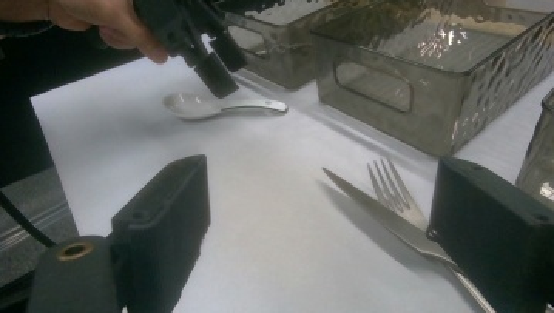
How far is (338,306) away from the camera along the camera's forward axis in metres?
0.19

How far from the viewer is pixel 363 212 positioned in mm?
237

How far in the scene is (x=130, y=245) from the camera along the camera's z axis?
65 mm

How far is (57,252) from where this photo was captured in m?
0.06

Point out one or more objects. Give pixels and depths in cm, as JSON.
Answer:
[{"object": "knife", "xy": [383, 218], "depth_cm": 21.7}, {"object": "fork", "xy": [395, 188], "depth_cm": 24.7}]

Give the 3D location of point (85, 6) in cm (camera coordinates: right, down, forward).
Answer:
(-15.8, -12.4, 28.0)

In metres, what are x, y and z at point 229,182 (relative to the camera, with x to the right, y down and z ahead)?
(-0.040, 0.022, 0.283)

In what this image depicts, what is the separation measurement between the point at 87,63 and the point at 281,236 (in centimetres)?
110.2

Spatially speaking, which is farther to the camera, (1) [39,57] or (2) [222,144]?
(1) [39,57]

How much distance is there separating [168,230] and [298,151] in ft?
0.76

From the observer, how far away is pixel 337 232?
0.746ft

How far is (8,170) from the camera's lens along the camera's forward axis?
1191 mm

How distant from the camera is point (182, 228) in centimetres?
7.8

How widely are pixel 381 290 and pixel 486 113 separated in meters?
0.17

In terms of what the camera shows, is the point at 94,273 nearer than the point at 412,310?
Yes

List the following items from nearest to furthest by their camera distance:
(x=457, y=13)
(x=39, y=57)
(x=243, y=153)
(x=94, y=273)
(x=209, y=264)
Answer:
(x=94, y=273), (x=209, y=264), (x=243, y=153), (x=457, y=13), (x=39, y=57)

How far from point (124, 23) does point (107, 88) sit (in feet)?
0.69

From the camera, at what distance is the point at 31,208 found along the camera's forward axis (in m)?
1.32
